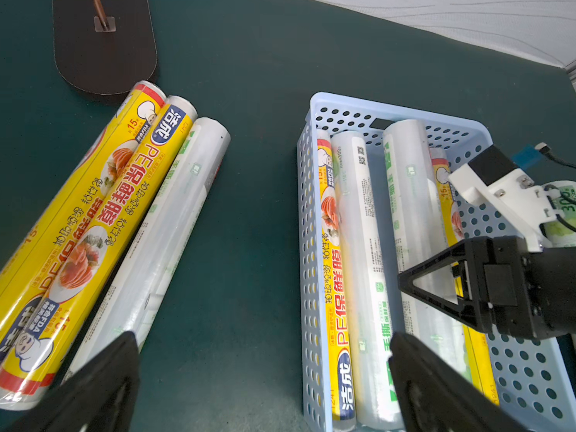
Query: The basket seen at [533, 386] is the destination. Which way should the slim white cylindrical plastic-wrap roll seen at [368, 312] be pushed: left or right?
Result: right
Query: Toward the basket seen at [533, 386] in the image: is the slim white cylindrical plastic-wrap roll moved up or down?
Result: down
